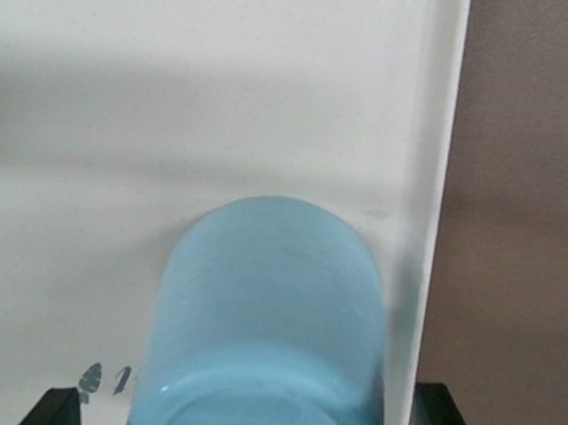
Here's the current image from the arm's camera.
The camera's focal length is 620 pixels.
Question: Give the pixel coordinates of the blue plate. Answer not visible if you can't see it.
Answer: not visible

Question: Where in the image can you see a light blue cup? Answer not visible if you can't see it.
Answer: (270,360)

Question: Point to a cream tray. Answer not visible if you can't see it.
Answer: (13,95)

